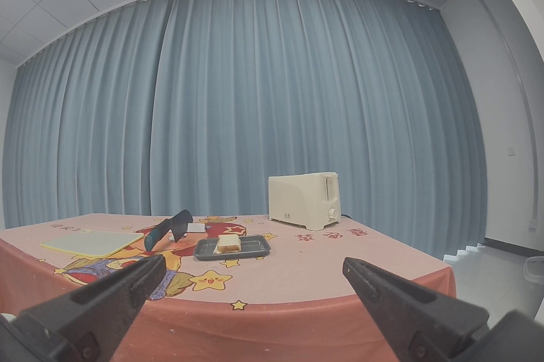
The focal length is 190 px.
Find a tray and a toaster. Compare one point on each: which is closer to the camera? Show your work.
Tray: pixel (254, 245), depth ≈ 40.9 cm
Toaster: pixel (307, 200), depth ≈ 51.8 cm
Depths: 40.9 < 51.8
Answer: tray
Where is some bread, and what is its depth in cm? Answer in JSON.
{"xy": [228, 243], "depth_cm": 37.2}
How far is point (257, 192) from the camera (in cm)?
128.4
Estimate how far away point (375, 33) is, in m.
1.37
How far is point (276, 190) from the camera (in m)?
0.64
